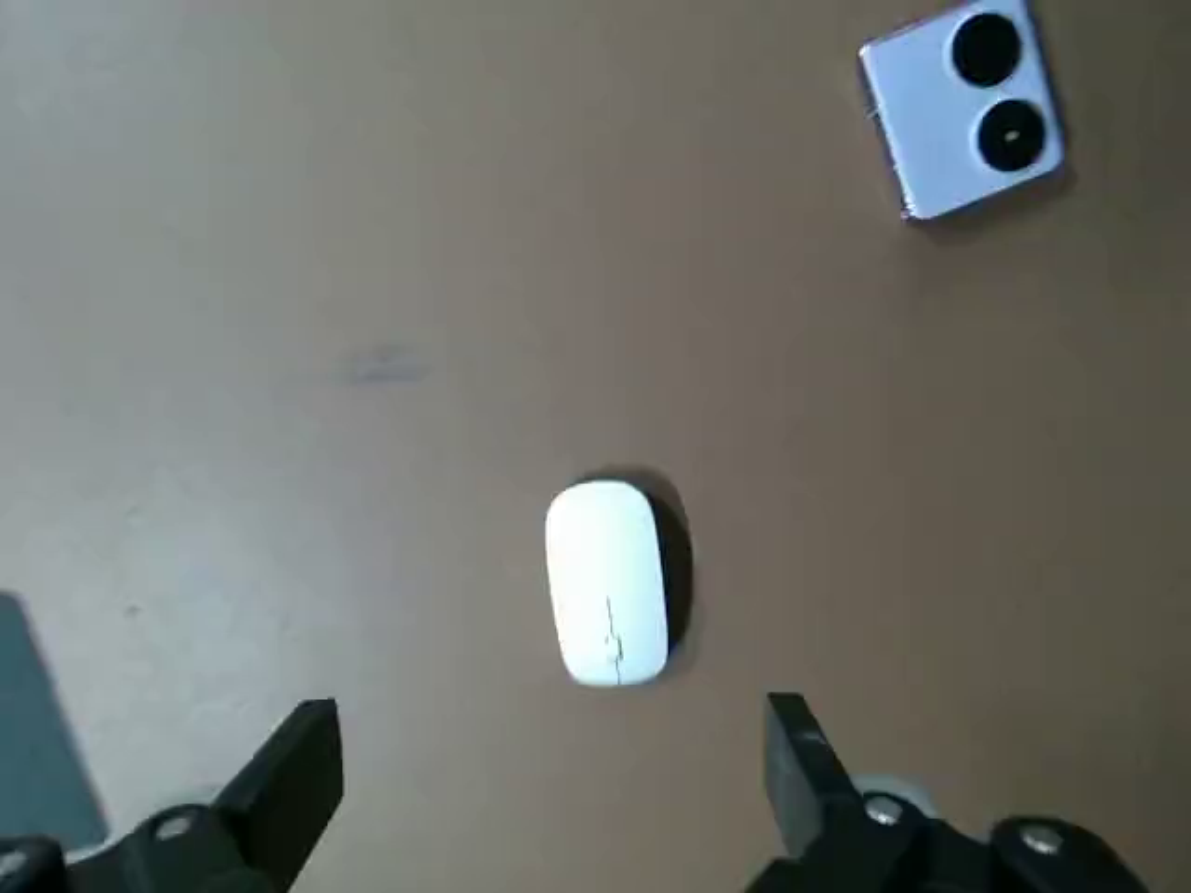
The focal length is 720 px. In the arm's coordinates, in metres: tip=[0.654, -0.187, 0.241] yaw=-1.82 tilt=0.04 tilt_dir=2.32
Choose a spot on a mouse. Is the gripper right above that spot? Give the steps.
Mouse: pixel (605, 575)
Going straight down, the gripper lands at: (592, 493)
Error right in the image ≈ 0.006 m
Error up in the image ≈ -0.042 m
Image right, in the arm's axes = (cos(yaw), sin(yaw)) = (cos(-1.82), sin(-1.82)) = (-0.247, -0.969)
Image up, in the arm's axes = (-sin(yaw), cos(yaw)) = (0.969, -0.247)
Move = error right × image right + error up × image up = 0.006 × (-0.247, -0.969) + (-0.042) × (0.969, -0.247) = (-0.042, 0.005) m
New position = tip + move = (0.654, -0.187) + (-0.042, 0.005) = (0.612, -0.182) m
Distance to move = √((-0.042)² + 0.005²) = 0.042 m
Lined up (within 0.02 m)? 0.042 ≥ 0.02, so no
